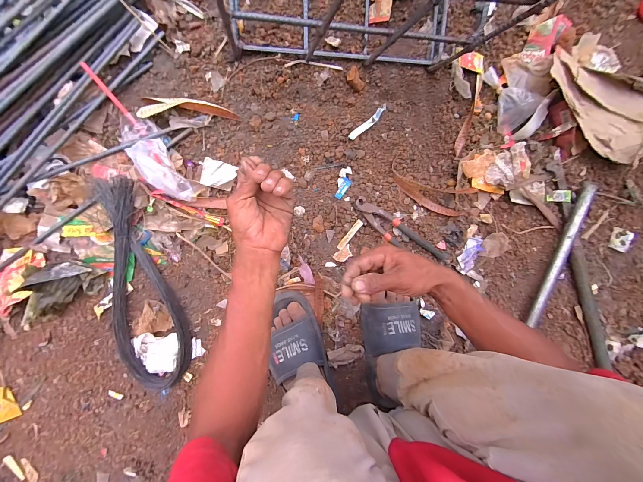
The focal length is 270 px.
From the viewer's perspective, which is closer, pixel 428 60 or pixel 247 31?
pixel 247 31

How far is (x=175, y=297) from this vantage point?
1.725 ft

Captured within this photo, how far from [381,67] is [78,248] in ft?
2.15

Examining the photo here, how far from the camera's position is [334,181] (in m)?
0.55

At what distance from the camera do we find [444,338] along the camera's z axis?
1.900ft

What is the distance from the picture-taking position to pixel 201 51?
0.49 metres

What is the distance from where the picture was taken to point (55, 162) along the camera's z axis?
0.48 m

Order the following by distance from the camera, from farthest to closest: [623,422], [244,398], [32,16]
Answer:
[32,16]
[244,398]
[623,422]

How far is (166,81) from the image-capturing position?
497 mm

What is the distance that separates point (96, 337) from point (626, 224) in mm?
1159

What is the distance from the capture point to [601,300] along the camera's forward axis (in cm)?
62.9

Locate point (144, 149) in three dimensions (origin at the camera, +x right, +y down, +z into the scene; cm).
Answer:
(-30.4, -15.7, 47.1)

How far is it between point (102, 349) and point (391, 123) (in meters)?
0.72

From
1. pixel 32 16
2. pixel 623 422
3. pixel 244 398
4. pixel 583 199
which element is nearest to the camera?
pixel 623 422

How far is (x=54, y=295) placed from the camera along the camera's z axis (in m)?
0.47

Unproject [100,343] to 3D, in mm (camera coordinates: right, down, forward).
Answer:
(-427, 198, 530)

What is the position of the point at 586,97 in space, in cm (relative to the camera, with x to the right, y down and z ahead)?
(54.8, -29.6, 56.5)

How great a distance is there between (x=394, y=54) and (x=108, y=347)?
2.638 ft

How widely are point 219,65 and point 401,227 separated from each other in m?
0.46

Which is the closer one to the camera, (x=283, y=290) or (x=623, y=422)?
(x=623, y=422)

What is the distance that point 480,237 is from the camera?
0.58 metres

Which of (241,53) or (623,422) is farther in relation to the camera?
(241,53)

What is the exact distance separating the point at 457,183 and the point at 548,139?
0.21 meters
